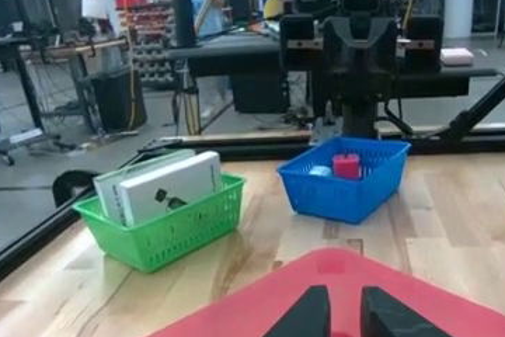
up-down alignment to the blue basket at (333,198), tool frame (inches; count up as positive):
-3.5
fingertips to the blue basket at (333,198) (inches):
15.7
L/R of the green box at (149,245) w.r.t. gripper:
left
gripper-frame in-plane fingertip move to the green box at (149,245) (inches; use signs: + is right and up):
(-6.3, -4.3)
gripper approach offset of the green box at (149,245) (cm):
30.4
